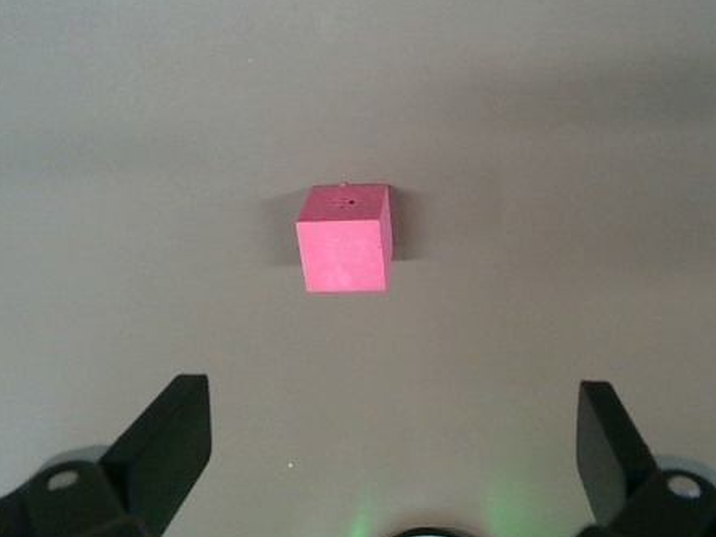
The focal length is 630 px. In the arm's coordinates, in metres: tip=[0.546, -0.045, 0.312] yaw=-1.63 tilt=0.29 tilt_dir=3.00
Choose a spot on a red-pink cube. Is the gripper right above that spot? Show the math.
Red-pink cube: at (344, 229)
Where the gripper would land: (429, 103)
Error right in the picture ≈ -0.061 m
Error up in the picture ≈ -0.077 m
Picture right, in the arm's axes = (cos(yaw), sin(yaw)) = (cos(-1.63), sin(-1.63)) = (-0.059, -0.998)
Picture up, in the arm's axes = (-sin(yaw), cos(yaw)) = (0.998, -0.059)
Move = error right × picture right + error up × picture up = -0.061 × (-0.059, -0.998) + (-0.077) × (0.998, -0.059) = (-0.073, 0.065) m
New position = tip + move = (0.546, -0.045) + (-0.073, 0.065) = (0.473, 0.020) m
Length of the move = √((-0.073)² + 0.065²) = 0.098 m
Lined up (within 0.02 m)? 0.098 ≥ 0.02, so no
